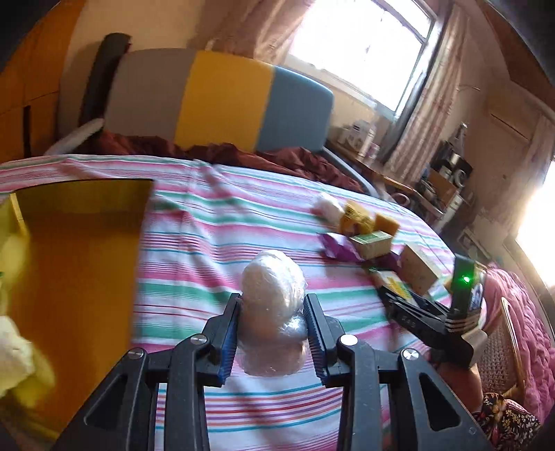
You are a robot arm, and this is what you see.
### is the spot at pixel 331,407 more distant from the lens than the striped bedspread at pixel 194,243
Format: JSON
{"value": false}

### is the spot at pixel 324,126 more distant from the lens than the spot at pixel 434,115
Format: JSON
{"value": false}

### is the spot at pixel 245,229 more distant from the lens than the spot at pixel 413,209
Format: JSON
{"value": false}

